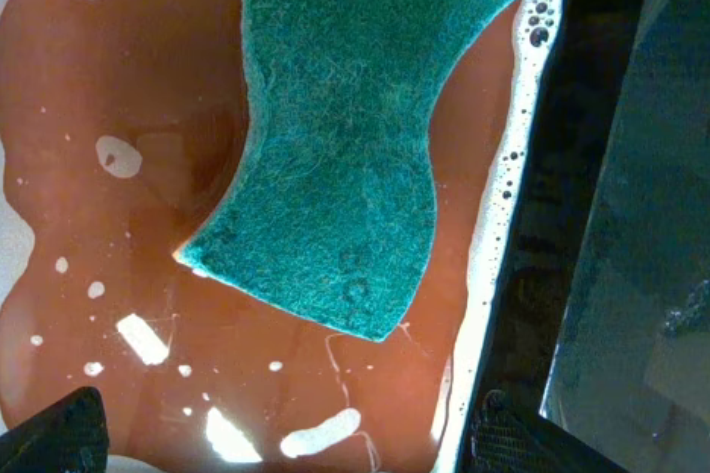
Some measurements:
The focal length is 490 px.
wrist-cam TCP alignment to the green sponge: Right 0.2 inches, up 2.5 inches
